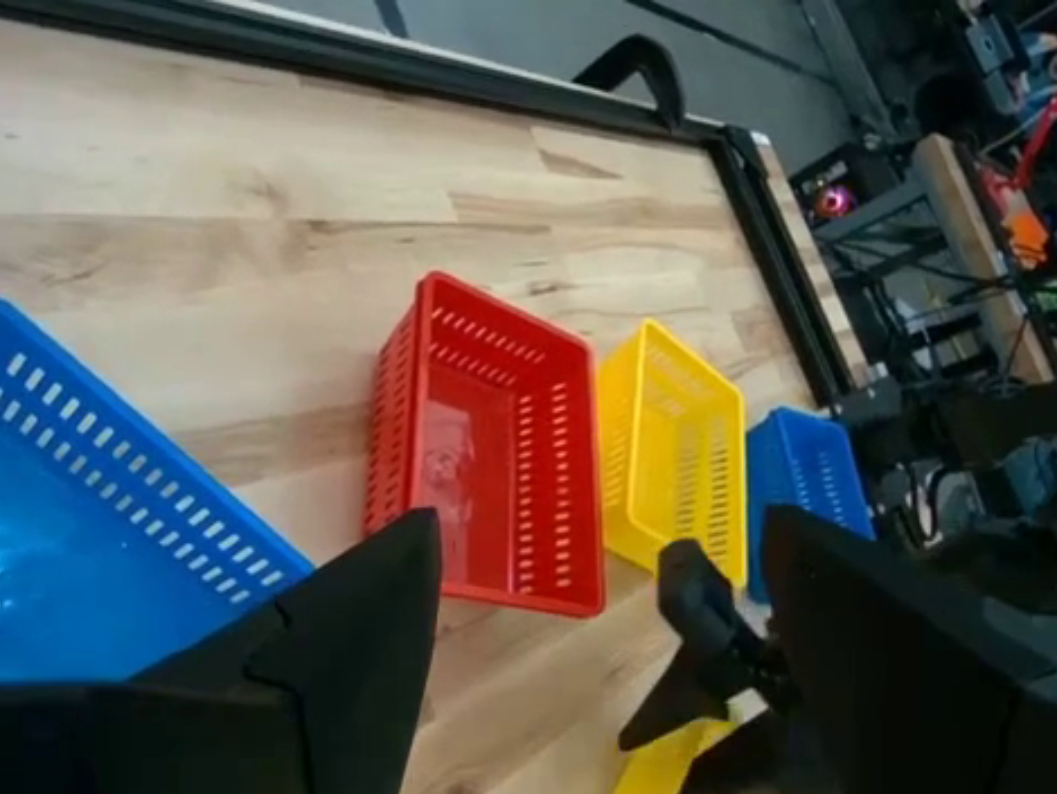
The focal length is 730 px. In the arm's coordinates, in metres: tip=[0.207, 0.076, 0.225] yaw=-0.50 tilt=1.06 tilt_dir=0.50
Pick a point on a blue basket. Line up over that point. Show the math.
Blue basket: pixel (34, 551)
Where the gripper would land: (109, 682)
Offset right in the image ~ -0.036 m
Offset up in the image ~ 0.041 m
Image right, in the arm's axes = (cos(yaw), sin(yaw)) = (cos(-0.50), sin(-0.50)) = (0.878, -0.479)
Image up, in the arm's axes = (-sin(yaw), cos(yaw)) = (0.479, 0.878)
Move = offset right * image right + offset up * image up = -0.036 * (0.878, -0.479) + 0.041 * (0.479, 0.878) = (-0.012, 0.053) m
Goal = tip + move = (0.207, 0.076) + (-0.012, 0.053) = (0.195, 0.129) m
Distance to move = sqrt((-0.012)**2 + 0.053**2) = 0.054 m
Lined up before moving (within 0.02 m)? 0.054 >= 0.02, so no
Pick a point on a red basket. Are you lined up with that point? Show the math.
Red basket: pixel (485, 440)
Where the gripper would land: (109, 682)
Offset right in the image ~ 0.162 m
Offset up in the image ~ 0.144 m
Image right, in the arm's axes = (cos(yaw), sin(yaw)) = (cos(-0.50), sin(-0.50)) = (0.878, -0.479)
Image up, in the arm's axes = (-sin(yaw), cos(yaw)) = (0.479, 0.878)
Move = offset right * image right + offset up * image up = 0.162 * (0.878, -0.479) + 0.144 * (0.479, 0.878) = (0.211, 0.049) m
Goal = tip + move = (0.207, 0.076) + (0.211, 0.049) = (0.418, 0.125) m
Distance to move = sqrt(0.211**2 + 0.049**2) = 0.217 m
Lined up (within 0.02 m)? 0.217 >= 0.02, so no
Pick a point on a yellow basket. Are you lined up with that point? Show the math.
Yellow basket: pixel (670, 404)
Where the gripper would land: (109, 682)
Offset right in the image ~ 0.326 m
Offset up in the image ~ 0.221 m
Image right, in the arm's axes = (cos(yaw), sin(yaw)) = (cos(-0.50), sin(-0.50)) = (0.878, -0.479)
Image up, in the arm's axes = (-sin(yaw), cos(yaw)) = (0.479, 0.878)
Move = offset right * image right + offset up * image up = 0.326 * (0.878, -0.479) + 0.221 * (0.479, 0.878) = (0.392, 0.038) m
Goal = tip + move = (0.207, 0.076) + (0.392, 0.038) = (0.599, 0.114) m
Distance to move = sqrt(0.392**2 + 0.038**2) = 0.394 m
Lined up (within 0.02 m)? 0.394 >= 0.02, so no
